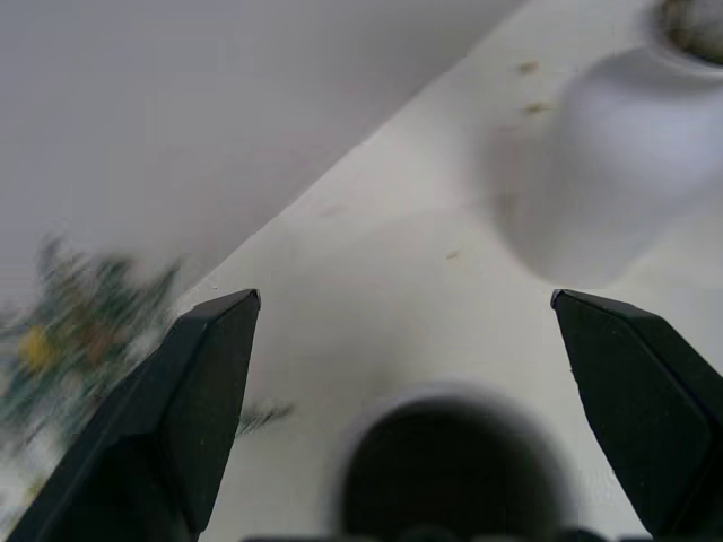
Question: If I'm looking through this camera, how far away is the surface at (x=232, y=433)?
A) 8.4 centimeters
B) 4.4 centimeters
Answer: A

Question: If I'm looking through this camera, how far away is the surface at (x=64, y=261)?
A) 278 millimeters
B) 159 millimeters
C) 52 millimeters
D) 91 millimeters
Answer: A

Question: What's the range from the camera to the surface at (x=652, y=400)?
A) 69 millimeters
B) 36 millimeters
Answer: A

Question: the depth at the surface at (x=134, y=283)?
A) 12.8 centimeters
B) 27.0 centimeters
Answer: B

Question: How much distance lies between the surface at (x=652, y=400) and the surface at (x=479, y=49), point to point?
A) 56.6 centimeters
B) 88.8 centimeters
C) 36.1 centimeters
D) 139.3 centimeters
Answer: C

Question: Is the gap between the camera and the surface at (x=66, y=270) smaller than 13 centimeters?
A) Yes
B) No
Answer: B

